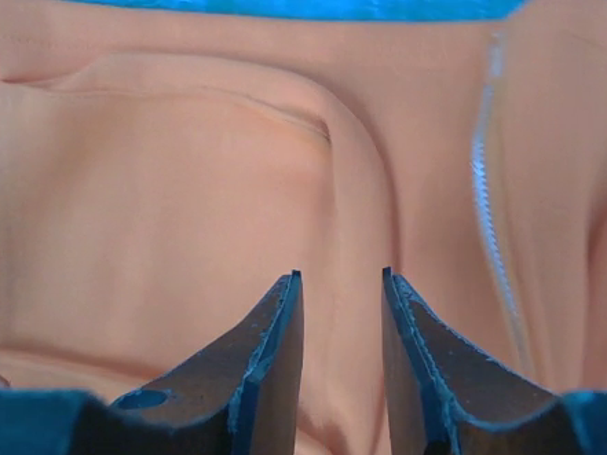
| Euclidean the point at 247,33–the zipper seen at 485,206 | 10.5 cm |
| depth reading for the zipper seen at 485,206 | 18.8 cm |
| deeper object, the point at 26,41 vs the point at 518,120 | The point at 26,41 |
